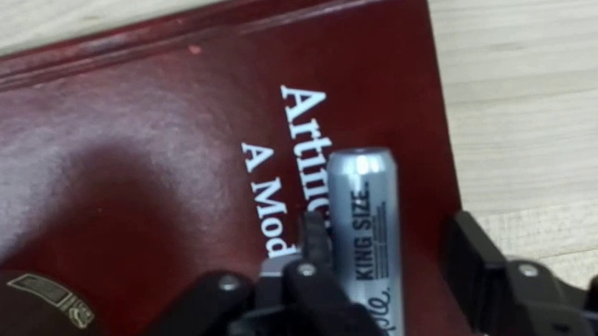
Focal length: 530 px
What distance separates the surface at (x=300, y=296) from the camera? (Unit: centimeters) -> Roughly 11.2 cm from the viewpoint.
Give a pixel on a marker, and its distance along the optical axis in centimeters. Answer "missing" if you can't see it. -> (x=366, y=221), 15.2 cm
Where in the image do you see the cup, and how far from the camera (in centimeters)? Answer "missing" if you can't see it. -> missing
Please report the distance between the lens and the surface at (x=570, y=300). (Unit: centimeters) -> I'd say 12.2 cm.
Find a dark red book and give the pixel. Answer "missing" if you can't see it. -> (x=150, y=92)
